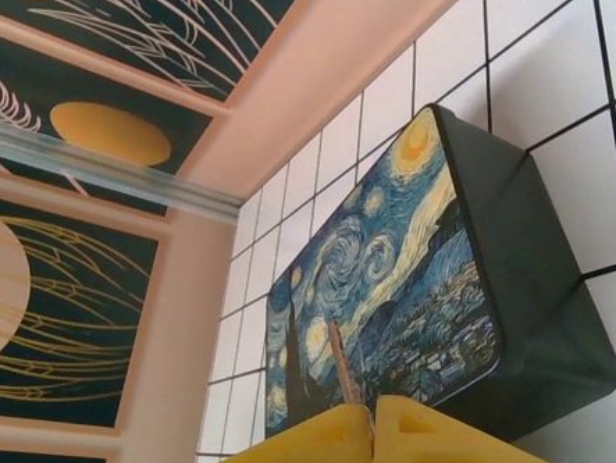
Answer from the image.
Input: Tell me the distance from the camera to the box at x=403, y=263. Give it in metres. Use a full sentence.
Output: The z-distance from the camera to the box at x=403, y=263 is 0.31 meters.
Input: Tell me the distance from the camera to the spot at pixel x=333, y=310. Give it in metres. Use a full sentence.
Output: The z-distance from the camera to the spot at pixel x=333, y=310 is 0.37 meters.
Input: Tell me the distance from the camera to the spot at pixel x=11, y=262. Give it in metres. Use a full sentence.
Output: The z-distance from the camera to the spot at pixel x=11, y=262 is 0.86 meters.
